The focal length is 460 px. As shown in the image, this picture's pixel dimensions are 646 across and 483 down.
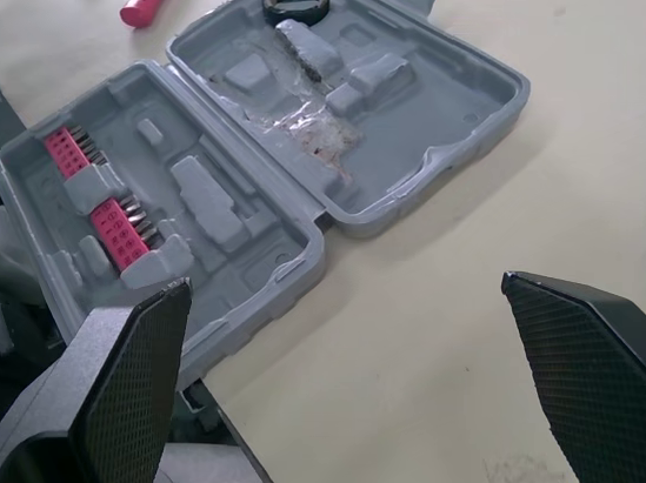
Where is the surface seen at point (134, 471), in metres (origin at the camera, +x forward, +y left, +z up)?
(0.068, 0.029, -0.035)

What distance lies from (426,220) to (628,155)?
10.1 centimetres

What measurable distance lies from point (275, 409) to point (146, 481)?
12.1cm

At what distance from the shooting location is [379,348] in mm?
196

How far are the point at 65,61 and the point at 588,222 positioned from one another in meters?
0.372

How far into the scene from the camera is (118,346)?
0.223 ft

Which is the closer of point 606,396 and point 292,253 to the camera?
point 606,396

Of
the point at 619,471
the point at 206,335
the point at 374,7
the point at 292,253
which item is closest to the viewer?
the point at 619,471

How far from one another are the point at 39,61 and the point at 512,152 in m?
0.355

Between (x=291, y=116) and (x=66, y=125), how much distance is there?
142 millimetres

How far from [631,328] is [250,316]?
0.463 feet

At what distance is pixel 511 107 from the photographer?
221 millimetres

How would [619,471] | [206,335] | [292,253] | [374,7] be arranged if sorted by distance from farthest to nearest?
[374,7], [292,253], [206,335], [619,471]

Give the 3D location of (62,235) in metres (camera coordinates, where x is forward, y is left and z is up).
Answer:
(0.245, 0.142, 0.003)

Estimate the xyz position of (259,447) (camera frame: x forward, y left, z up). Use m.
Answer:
(0.182, 0.026, -0.083)

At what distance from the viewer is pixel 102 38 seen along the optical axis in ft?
1.174

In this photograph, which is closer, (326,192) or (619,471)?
(619,471)

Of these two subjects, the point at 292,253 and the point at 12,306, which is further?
the point at 12,306

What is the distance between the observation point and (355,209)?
0.221m

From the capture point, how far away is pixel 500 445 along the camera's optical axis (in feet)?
0.567

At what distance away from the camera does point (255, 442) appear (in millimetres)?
183

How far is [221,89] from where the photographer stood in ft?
0.953

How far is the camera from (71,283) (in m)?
0.219
